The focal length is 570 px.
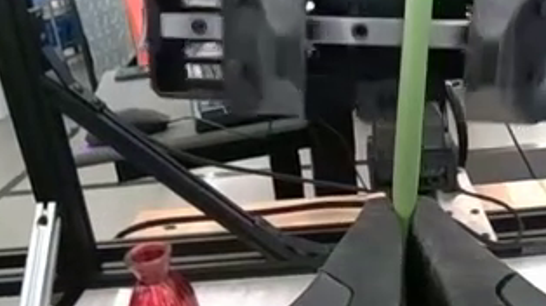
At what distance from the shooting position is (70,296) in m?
0.62

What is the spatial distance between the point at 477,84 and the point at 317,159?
73.5cm

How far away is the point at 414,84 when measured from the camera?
102 mm

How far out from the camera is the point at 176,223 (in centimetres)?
72.1

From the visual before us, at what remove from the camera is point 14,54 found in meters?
0.54

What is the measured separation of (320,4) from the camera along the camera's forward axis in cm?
21.1

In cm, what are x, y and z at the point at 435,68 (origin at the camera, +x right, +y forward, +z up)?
(6.2, 20.6, 3.2)

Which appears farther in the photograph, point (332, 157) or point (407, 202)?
point (332, 157)

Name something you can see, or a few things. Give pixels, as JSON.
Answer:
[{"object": "green stem", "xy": [406, 169]}]

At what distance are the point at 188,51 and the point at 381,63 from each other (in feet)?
0.24

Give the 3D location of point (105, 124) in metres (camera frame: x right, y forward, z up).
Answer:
(-0.159, 0.568, 0.028)

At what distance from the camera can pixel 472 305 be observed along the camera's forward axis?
6.4cm

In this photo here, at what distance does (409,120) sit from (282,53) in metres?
0.10

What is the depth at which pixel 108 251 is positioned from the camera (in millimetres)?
675

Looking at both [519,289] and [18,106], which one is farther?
[18,106]

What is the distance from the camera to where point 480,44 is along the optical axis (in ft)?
0.57

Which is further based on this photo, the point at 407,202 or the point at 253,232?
the point at 253,232

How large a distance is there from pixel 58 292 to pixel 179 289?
0.19m
